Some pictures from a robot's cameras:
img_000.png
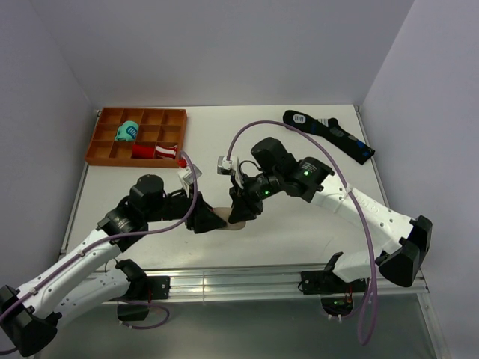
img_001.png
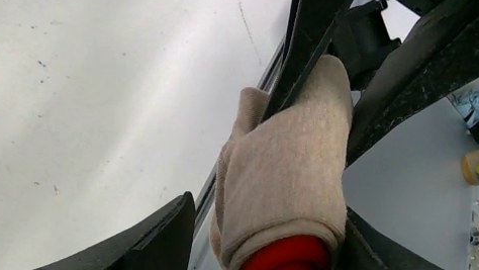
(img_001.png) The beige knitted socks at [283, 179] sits eleven centimetres from the camera.
